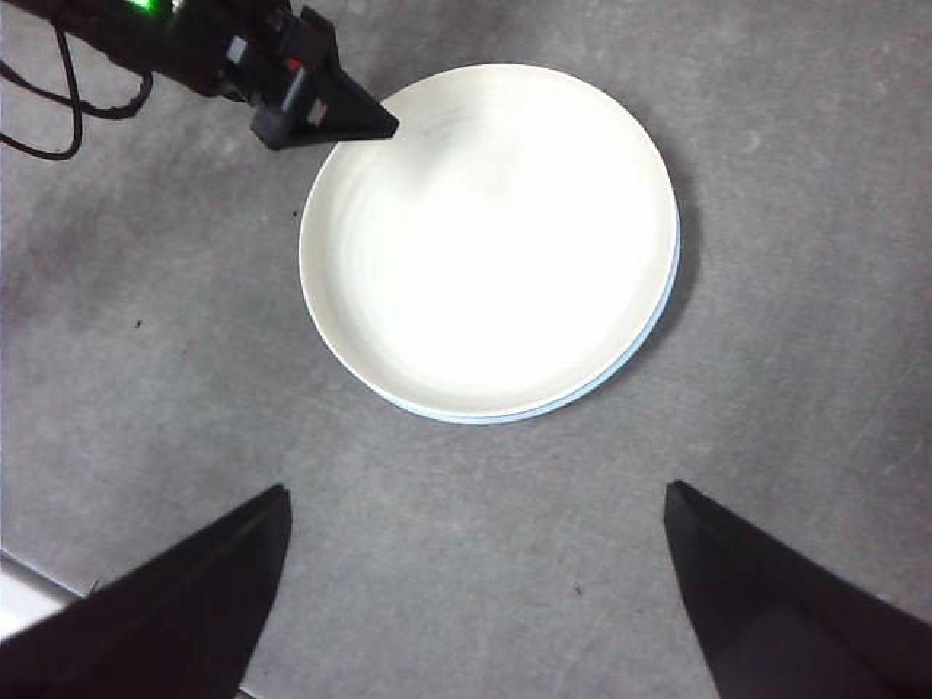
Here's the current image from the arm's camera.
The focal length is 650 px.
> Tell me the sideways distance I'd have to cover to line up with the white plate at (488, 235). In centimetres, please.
right 0.6 cm
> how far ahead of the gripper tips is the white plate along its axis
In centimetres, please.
27.2 cm
